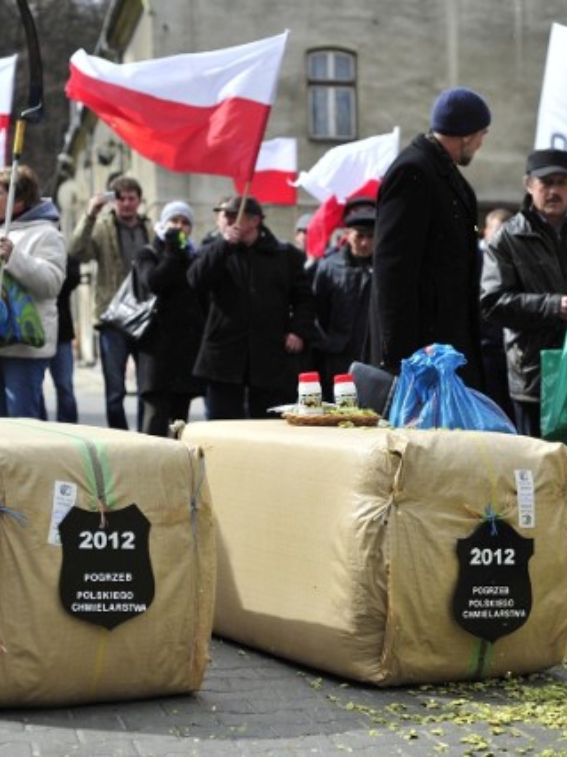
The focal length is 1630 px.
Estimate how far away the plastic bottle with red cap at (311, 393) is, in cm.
641.2
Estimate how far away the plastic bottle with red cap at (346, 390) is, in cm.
642.6
